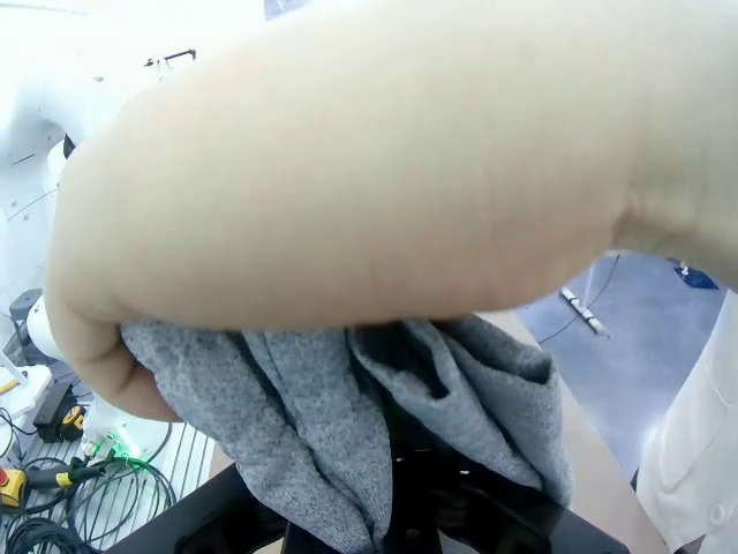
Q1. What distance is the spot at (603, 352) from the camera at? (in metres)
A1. 2.025 m.

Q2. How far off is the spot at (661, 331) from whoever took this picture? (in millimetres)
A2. 2109 mm.

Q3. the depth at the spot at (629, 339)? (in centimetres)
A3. 208.8 cm.

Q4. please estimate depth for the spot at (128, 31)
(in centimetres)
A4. 254.3 cm.

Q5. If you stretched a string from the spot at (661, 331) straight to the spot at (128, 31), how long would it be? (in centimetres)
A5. 445.2 cm.

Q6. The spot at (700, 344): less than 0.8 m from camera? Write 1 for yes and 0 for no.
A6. 0

